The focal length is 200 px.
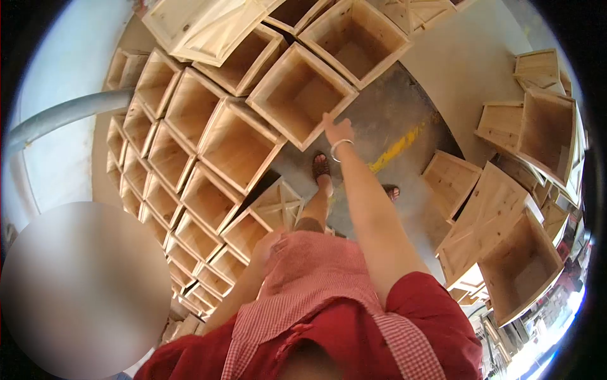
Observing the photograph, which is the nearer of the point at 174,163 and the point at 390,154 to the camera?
the point at 174,163

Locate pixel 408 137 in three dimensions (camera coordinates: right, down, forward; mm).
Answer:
(585, -302, 904)

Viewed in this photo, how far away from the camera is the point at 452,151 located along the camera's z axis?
2.549ft

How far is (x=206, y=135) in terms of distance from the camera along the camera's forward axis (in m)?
0.625

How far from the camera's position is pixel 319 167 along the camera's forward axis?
3.448 feet

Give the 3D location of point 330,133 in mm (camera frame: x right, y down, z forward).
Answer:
(81, -158, 497)

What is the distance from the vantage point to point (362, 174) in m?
0.367

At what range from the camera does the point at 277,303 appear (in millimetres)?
257

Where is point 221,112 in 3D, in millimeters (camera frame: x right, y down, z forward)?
(-267, -274, 586)

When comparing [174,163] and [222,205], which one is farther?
[222,205]

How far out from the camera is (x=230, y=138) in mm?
771

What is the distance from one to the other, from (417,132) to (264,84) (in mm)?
835

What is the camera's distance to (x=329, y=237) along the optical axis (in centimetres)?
61.8

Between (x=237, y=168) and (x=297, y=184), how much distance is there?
16.87 inches

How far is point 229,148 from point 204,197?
0.298 meters

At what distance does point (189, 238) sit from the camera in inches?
38.61

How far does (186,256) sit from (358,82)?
1278mm

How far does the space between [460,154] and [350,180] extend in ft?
2.654

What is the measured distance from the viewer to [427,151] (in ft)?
2.969

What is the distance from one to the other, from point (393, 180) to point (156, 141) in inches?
48.25
